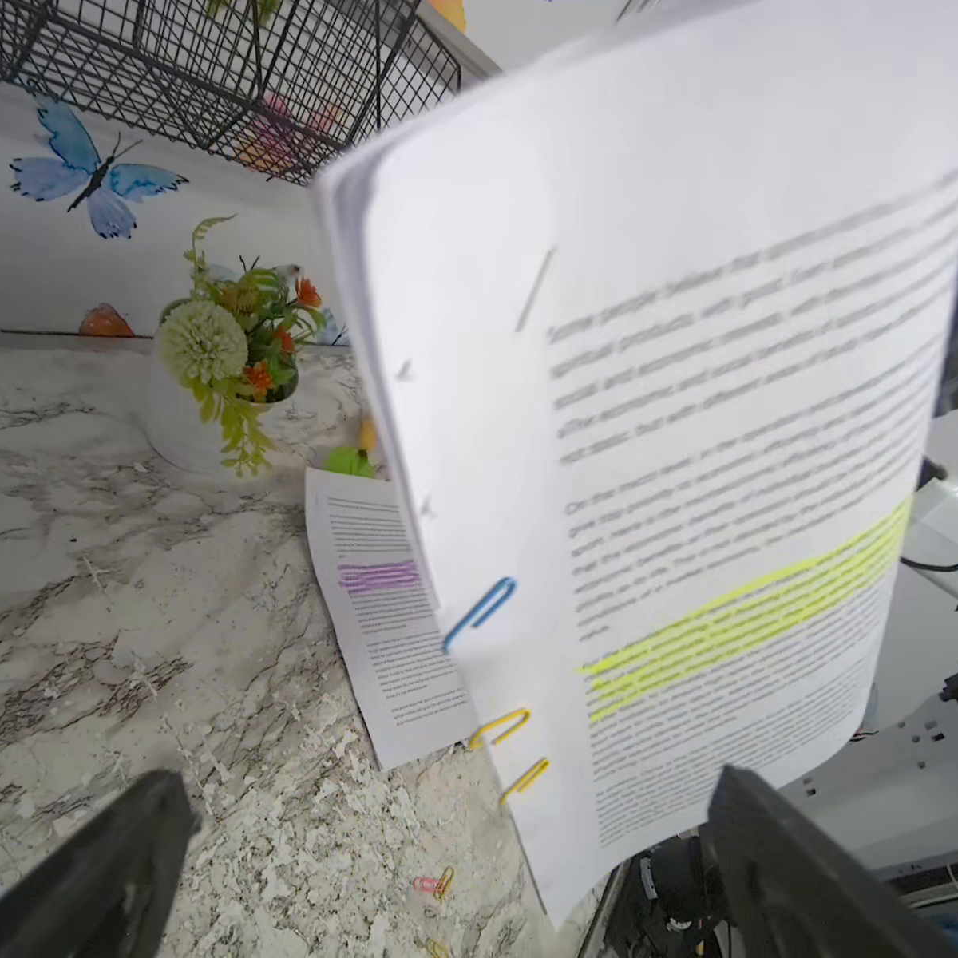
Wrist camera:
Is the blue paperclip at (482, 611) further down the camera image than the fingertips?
no
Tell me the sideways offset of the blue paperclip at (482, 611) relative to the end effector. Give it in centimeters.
1.0 right
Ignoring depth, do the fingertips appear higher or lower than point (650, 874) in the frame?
higher
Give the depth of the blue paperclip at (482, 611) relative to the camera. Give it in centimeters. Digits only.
12.3
